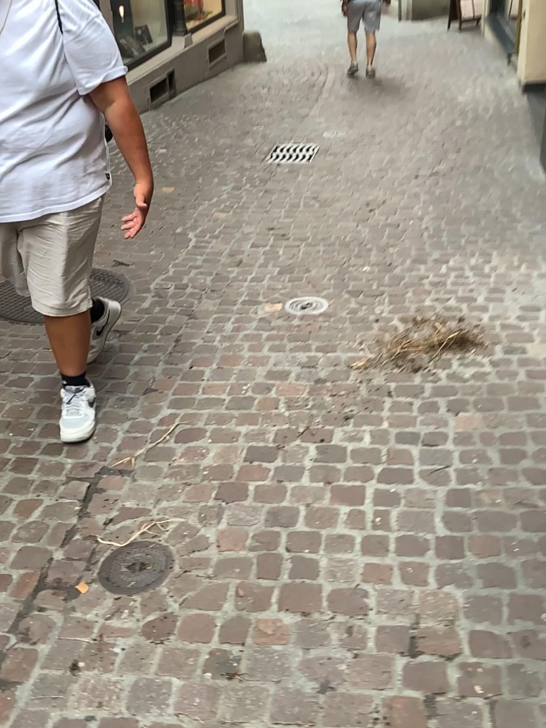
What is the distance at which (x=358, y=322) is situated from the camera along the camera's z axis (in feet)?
11.2

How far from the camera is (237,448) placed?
105 inches

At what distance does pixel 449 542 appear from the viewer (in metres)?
2.15

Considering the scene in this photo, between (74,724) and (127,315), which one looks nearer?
(74,724)

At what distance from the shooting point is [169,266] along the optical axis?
4.21m

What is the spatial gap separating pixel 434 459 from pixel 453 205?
2576mm

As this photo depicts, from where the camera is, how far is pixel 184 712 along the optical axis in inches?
69.7

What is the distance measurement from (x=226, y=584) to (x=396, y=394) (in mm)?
1035

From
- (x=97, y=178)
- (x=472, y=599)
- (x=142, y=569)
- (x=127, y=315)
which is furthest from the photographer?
(x=127, y=315)

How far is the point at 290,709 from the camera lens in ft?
5.75

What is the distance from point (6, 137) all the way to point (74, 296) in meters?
0.63

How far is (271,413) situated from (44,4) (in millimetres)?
1482

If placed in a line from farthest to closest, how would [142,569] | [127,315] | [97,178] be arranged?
[127,315]
[97,178]
[142,569]

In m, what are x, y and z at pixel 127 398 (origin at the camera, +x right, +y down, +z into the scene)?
(-0.55, 0.13, 3.02)

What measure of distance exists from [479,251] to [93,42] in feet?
7.71

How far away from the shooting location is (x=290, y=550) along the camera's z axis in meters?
2.20

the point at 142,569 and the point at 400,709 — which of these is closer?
the point at 400,709

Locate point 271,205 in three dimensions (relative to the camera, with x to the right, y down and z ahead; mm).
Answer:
(-9, -986, 4964)

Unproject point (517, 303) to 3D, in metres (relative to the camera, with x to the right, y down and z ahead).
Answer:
(1.04, -0.26, 3.43)

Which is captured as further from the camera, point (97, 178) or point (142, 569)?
point (97, 178)

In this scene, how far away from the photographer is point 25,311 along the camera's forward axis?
12.4 feet

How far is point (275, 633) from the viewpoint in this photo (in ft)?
6.38

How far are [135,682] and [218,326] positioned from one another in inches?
74.1
